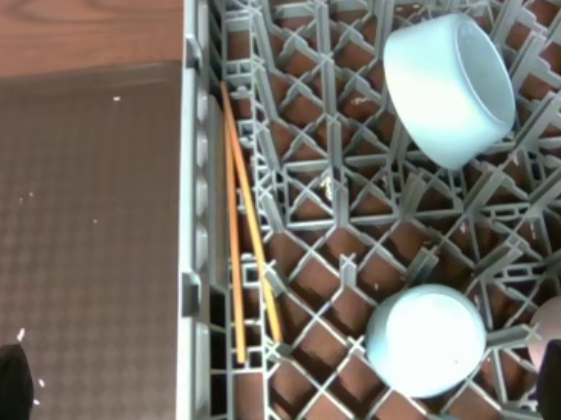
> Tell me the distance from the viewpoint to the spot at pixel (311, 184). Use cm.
42cm.
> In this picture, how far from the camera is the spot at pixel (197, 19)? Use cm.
41cm.
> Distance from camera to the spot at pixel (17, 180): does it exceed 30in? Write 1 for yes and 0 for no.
0
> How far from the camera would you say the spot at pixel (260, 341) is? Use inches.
16in.
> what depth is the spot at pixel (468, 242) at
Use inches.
16in.
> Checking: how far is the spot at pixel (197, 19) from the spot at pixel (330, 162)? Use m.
0.16m.
